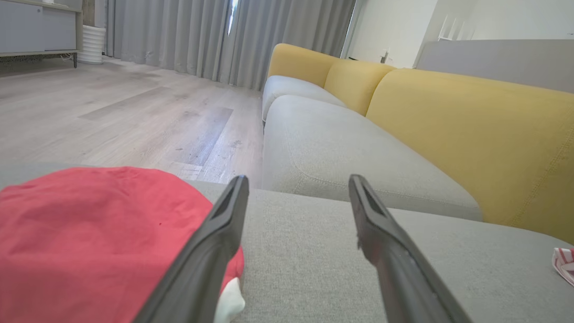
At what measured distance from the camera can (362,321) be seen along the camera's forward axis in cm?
20.4

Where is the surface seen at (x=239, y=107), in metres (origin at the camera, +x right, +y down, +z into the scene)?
(-0.435, -0.504, 2.402)

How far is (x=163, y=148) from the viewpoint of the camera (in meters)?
1.267

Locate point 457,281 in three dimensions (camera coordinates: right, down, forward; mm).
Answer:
(190, 134, 271)

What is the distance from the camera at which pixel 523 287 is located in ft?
0.943

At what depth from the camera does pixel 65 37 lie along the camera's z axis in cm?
207.2

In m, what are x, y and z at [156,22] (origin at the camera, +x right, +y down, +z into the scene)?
(-1.580, -1.690, 3.133)

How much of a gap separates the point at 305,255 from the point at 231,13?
11.642 ft

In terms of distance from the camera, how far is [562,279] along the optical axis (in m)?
0.326

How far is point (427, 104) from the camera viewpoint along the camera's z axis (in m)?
1.052

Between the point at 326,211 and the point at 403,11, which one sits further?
the point at 403,11

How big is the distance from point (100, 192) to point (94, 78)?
2.486 metres

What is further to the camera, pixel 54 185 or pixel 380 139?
pixel 380 139

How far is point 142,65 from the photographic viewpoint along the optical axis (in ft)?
10.558

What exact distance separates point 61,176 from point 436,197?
2.279 ft

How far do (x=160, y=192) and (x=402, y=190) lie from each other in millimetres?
534

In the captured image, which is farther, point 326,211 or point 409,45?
point 409,45

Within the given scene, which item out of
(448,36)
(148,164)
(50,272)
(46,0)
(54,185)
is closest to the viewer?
(50,272)

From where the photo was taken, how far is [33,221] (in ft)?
0.498

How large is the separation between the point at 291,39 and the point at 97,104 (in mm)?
2449

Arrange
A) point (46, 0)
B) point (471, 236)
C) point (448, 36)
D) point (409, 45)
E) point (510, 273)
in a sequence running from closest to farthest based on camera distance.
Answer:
point (510, 273) < point (471, 236) < point (448, 36) < point (409, 45) < point (46, 0)

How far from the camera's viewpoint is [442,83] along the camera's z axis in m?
1.017

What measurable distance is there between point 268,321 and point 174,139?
4.499 ft
